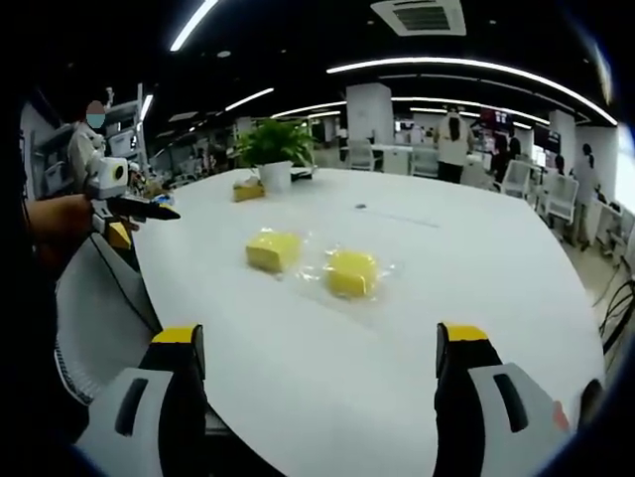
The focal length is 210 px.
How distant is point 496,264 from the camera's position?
30.8 cm

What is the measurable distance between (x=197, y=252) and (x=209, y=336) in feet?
0.912

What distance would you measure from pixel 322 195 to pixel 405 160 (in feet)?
8.624

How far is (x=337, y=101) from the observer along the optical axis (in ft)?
16.444

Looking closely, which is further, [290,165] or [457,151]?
[457,151]

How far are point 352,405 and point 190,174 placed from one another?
5.766 meters

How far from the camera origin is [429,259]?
0.358 meters

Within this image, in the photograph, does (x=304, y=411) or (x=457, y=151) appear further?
(x=457, y=151)

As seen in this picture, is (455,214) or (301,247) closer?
(301,247)

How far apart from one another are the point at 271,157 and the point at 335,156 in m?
4.764

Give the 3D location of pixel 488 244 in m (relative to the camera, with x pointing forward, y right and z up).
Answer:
(0.374, 0.394, -0.022)

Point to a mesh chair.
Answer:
[94,318]

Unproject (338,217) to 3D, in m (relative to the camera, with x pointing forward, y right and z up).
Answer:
(0.578, 0.052, 0.051)

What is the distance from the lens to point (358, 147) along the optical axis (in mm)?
3311

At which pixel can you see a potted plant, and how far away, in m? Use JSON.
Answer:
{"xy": [273, 144], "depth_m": 0.778}

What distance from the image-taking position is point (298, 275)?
357mm

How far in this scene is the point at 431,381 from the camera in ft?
0.524

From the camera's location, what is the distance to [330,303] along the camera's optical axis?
29.2cm

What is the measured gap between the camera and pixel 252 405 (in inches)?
6.06
